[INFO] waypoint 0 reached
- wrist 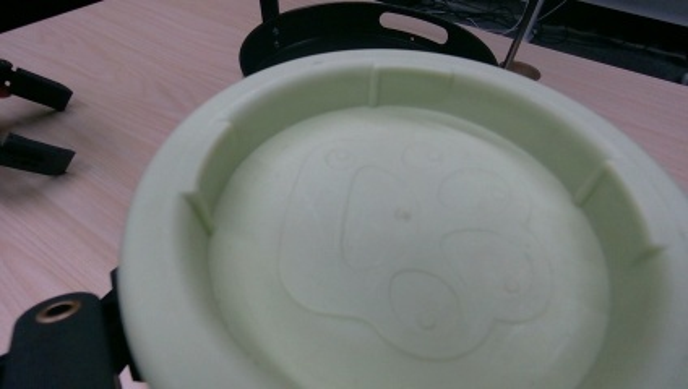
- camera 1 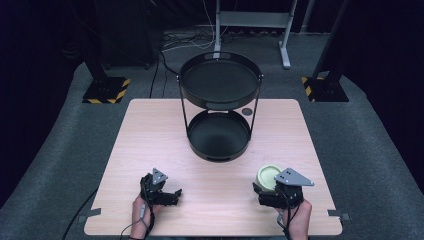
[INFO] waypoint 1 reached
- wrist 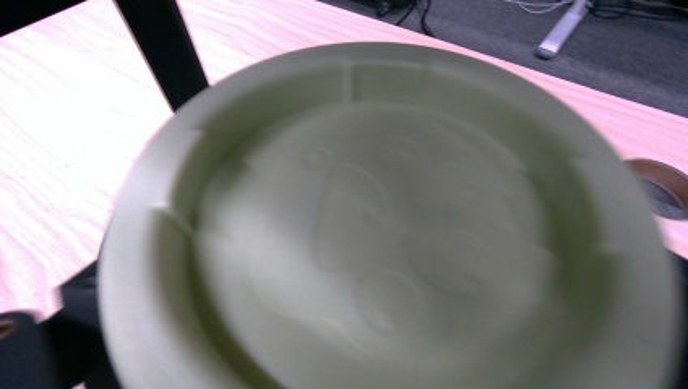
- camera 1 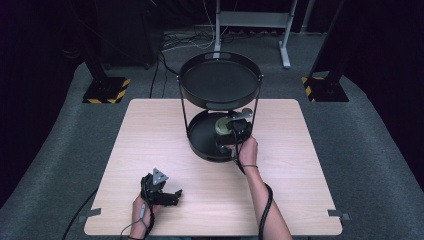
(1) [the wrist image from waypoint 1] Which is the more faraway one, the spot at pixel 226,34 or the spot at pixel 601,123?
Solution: the spot at pixel 226,34
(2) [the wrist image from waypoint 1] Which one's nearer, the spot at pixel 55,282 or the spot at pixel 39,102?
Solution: the spot at pixel 55,282
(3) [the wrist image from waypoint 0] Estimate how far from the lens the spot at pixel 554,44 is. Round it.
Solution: 178 centimeters
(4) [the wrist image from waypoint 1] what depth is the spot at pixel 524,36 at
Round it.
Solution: 141 centimeters
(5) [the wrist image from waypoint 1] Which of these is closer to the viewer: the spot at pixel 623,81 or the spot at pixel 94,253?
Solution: the spot at pixel 94,253
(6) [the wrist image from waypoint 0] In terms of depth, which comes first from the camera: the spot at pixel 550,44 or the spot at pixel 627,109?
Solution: the spot at pixel 627,109
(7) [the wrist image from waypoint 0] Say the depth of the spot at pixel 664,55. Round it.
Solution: 165 centimeters
